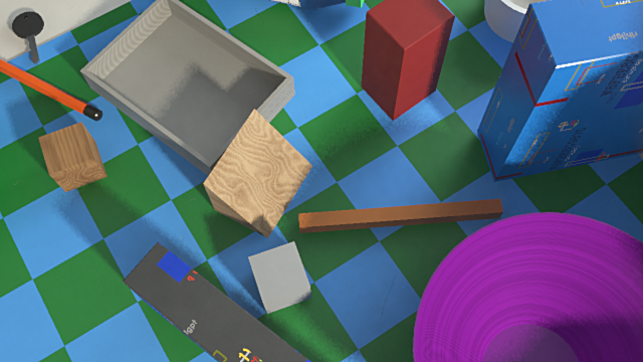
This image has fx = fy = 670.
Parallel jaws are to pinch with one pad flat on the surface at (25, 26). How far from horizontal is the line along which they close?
90 deg
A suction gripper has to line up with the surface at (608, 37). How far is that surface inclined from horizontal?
0 deg
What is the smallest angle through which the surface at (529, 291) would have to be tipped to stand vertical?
38 deg
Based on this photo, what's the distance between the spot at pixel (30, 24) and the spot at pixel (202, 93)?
0.17 m
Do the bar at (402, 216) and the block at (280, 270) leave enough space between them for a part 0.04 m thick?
nope
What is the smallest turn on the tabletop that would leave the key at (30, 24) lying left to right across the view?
55 deg
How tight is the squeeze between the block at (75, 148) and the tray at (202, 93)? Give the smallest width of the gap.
0.03 m
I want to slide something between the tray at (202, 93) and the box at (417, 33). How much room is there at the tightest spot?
0.06 m
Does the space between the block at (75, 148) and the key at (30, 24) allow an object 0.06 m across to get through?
yep
